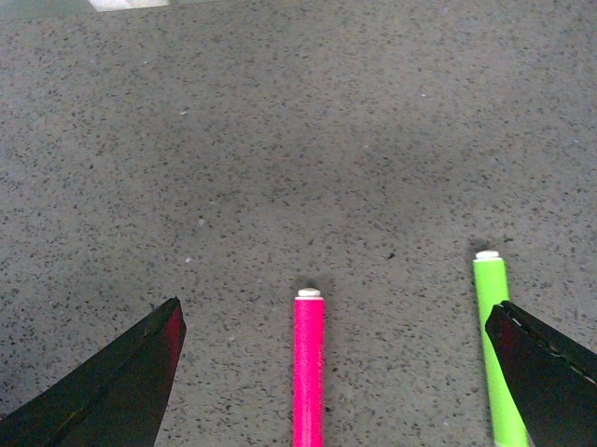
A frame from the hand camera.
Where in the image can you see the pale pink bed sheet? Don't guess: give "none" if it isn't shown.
none
I'm checking: the point at 378,53 further than 0.4 m from the camera? Yes or no?
no
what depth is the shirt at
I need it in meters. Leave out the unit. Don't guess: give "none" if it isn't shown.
none
Depth reading at the point at 125,52 (meters)? Leave out the unit.
0.254
At which pixel can you see the pink pen, and how far away, in meters? Don't guess: give "none" if it isn't shown.
308,367, 0.191 m
